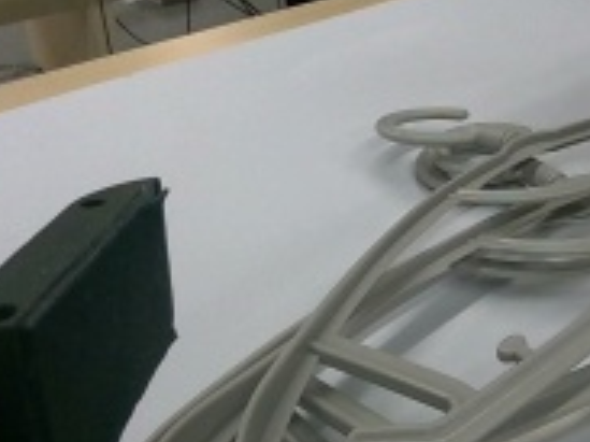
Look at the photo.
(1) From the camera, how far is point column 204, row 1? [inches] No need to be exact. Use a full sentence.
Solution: Seen from the camera, point column 204, row 1 lies at a depth of 86 in.
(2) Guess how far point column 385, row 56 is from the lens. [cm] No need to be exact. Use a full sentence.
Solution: From the viewpoint of this photo, point column 385, row 56 is 49 cm away.
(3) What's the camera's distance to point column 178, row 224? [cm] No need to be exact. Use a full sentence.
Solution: The distance from the camera to point column 178, row 224 is 34 cm.
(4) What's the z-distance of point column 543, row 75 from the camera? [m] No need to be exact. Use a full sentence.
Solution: From the viewpoint of this photo, point column 543, row 75 is 0.45 m away.
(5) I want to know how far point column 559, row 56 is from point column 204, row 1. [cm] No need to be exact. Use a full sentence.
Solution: Measured in 3D, the distance from point column 559, row 56 to point column 204, row 1 is 187 cm.
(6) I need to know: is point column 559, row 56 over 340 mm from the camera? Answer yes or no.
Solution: Yes.
